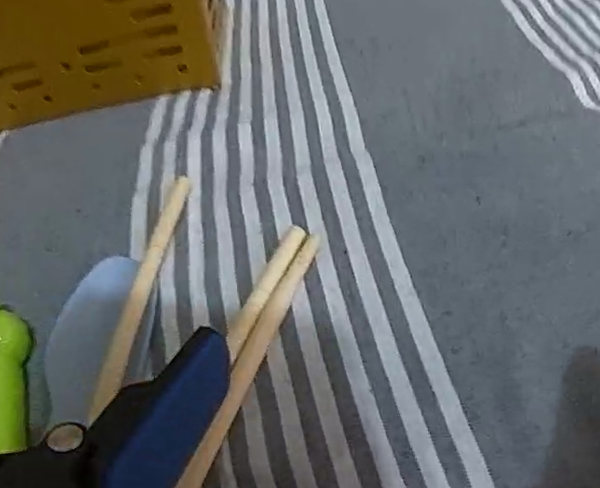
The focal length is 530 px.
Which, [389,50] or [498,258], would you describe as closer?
[498,258]

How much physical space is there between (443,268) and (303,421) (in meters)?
0.061

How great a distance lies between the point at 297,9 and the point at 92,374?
20.5 cm

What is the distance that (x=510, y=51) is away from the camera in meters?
0.211

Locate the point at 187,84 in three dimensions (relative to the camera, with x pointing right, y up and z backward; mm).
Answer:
(-55, 71, -234)

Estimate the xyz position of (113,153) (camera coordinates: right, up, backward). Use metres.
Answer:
(-0.080, 0.035, -0.211)

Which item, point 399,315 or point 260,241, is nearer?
point 399,315

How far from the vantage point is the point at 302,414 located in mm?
135

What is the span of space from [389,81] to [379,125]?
0.029 meters

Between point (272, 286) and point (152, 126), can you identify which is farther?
point (152, 126)

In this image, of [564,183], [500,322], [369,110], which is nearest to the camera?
[500,322]

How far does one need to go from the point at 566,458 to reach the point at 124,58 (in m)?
0.226

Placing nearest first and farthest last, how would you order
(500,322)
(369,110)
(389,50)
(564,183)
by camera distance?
(500,322), (564,183), (369,110), (389,50)

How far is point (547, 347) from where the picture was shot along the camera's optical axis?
0.130 metres

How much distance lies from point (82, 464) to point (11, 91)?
0.705ft

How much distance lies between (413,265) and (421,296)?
0.035ft

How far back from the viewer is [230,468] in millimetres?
129

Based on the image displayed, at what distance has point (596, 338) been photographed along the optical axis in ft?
0.419

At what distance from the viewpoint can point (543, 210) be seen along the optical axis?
156mm

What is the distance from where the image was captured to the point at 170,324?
15.7cm

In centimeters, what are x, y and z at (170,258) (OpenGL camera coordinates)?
(-4.3, -0.6, -17.1)

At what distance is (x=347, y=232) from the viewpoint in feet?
0.546

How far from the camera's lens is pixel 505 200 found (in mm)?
162
